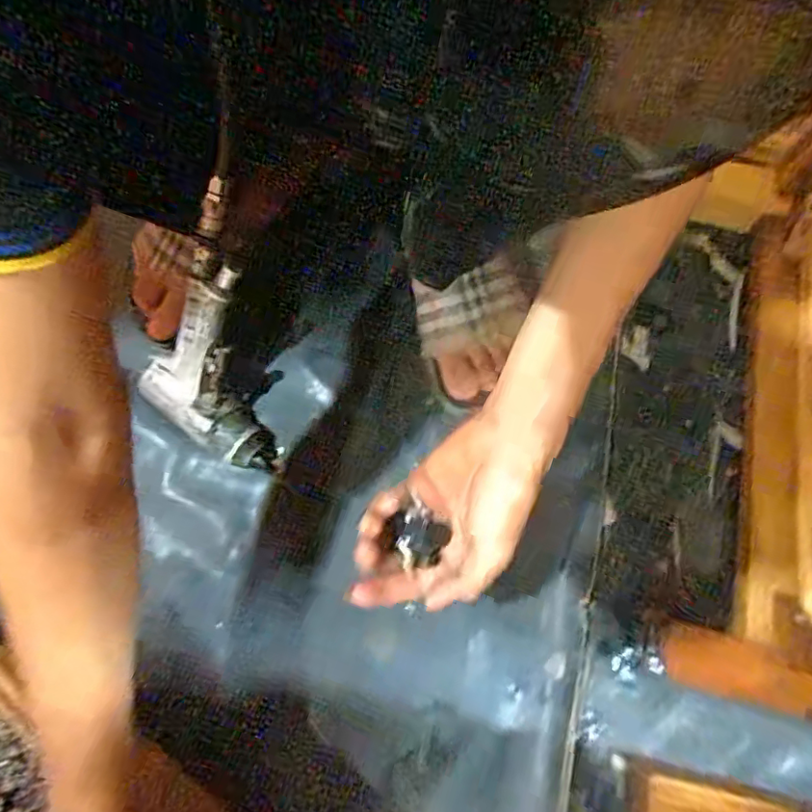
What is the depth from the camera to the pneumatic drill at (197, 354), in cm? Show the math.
Edge pixels: (216, 176), (231, 465)
True size across the line of sight ~ 25.9 cm
Size in the image = sqrt((231 - 216)**2 + (465 - 176)**2) = 289 px
Focal length ~ 540 px
Distance = focal length * true size / size in the image = 540 * 25.9 / 289 = 48.4 cm
